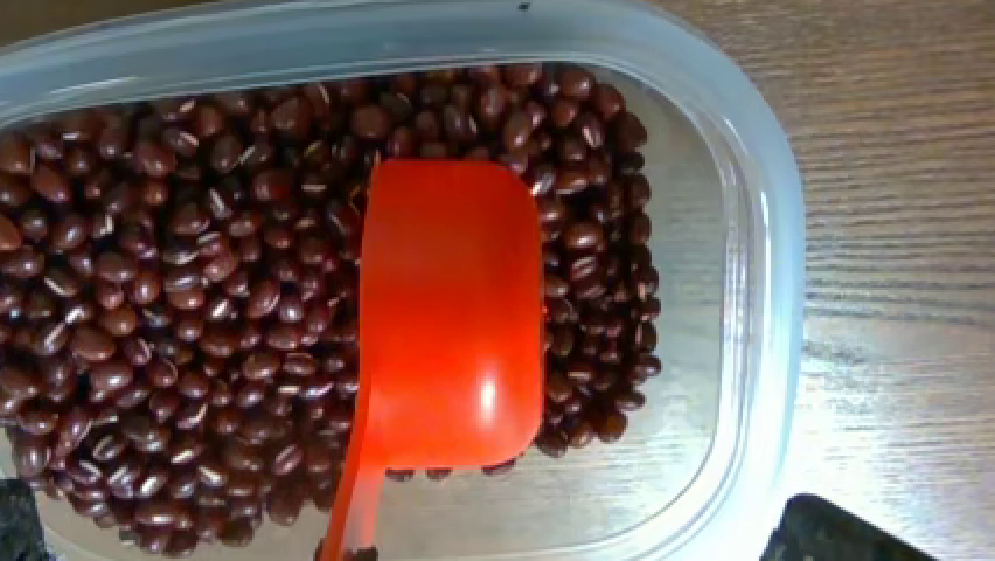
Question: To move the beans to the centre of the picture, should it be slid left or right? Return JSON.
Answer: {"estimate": "right"}

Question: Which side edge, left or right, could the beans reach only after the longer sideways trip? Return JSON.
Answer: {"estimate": "right"}

